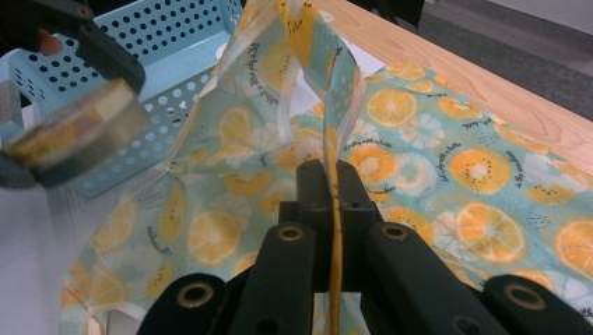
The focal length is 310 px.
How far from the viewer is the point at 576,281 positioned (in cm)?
21.1

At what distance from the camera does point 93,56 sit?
170 mm

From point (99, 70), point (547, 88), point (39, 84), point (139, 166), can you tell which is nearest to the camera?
point (99, 70)

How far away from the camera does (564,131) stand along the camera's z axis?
0.311m

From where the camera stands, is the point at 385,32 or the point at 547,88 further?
the point at 547,88

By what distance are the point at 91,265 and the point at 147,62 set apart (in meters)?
0.315

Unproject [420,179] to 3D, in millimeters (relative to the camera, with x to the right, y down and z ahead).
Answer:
(112, 11, 273)

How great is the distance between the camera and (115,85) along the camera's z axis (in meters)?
0.151

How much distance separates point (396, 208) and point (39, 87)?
1.479 feet

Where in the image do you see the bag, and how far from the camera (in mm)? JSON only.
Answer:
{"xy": [420, 161], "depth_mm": 285}

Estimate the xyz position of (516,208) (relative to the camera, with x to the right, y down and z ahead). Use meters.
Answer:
(0.180, 0.034, 0.245)

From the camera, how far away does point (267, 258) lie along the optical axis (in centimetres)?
6.3

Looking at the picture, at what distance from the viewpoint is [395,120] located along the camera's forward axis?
12.47 inches

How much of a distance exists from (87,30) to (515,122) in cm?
38.5

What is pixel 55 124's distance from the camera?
0.136m

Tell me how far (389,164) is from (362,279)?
0.736ft

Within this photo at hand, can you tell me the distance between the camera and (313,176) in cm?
9.9

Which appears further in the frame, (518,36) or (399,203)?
(518,36)
